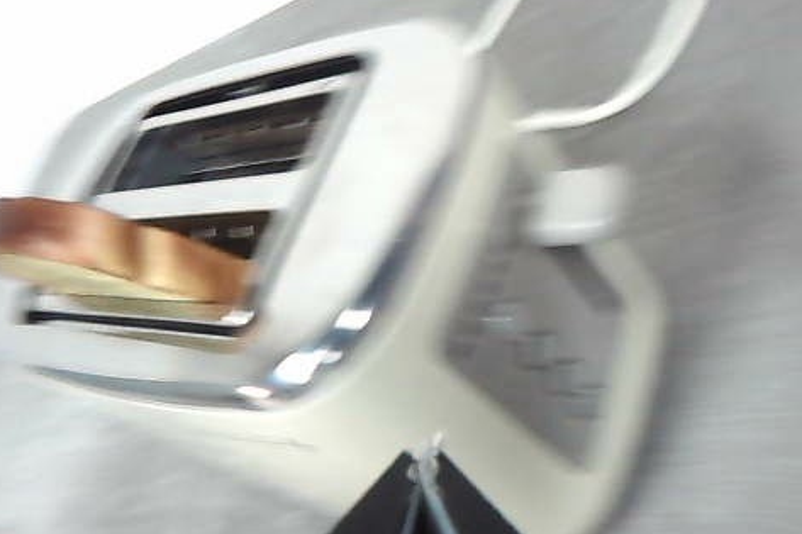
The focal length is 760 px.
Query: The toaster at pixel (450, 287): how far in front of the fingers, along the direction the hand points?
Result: Estimated 10.1 centimeters.
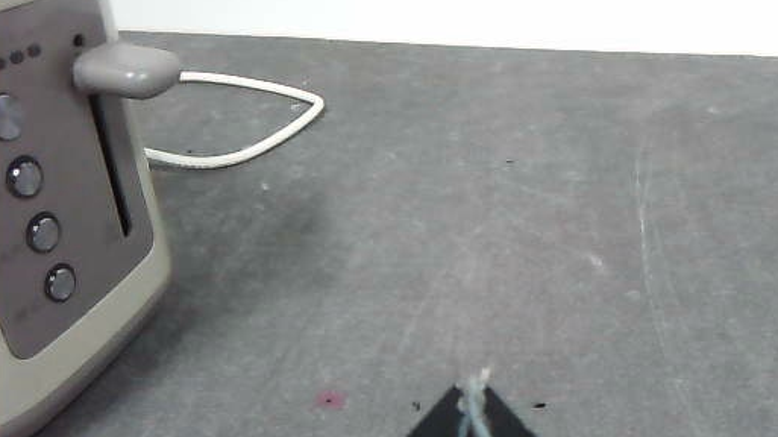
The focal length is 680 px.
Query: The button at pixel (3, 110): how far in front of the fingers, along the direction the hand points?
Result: Estimated 9.7 centimeters.
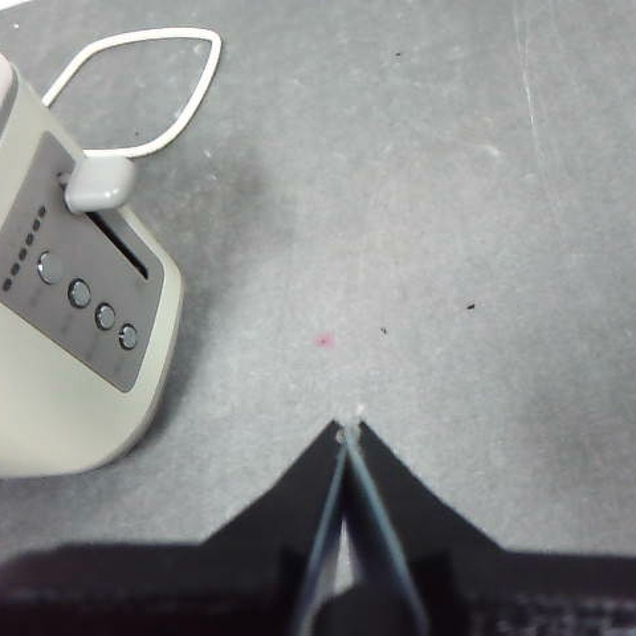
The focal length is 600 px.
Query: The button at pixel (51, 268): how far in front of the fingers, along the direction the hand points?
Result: Estimated 13.3 centimeters.
